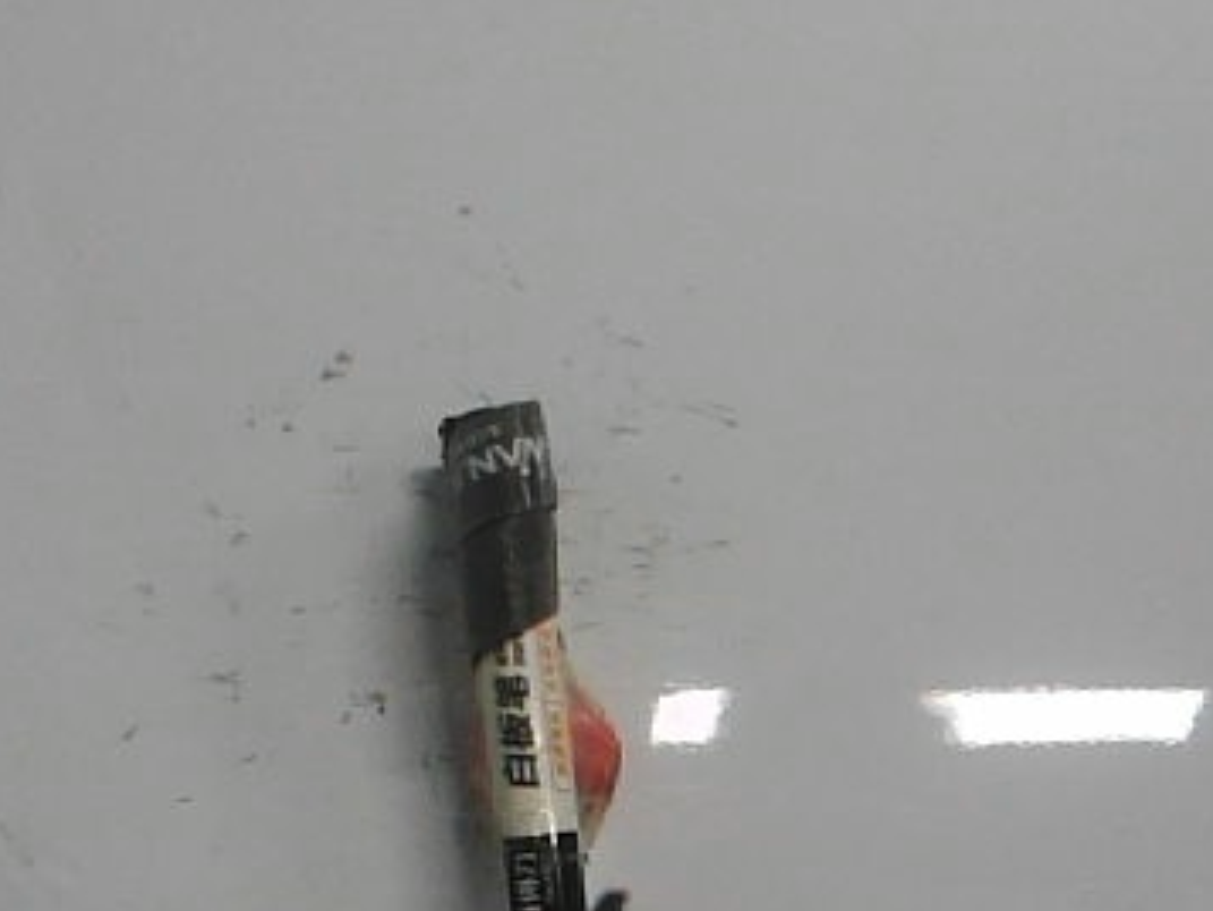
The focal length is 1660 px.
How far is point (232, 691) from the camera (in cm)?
33.3
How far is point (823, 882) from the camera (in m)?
0.338
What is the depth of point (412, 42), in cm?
34.3
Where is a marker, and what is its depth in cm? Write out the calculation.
Location: (497, 467)
Edge pixels: (482, 731), (570, 720)
Size in pixels = √((570 - 482)² + (731 - 720)²) = 89 px
True size ≈ 1.4 cm
Depth = focal length × true size / size in pixels = 1660 × 1.4 / 89 = 26.1 cm
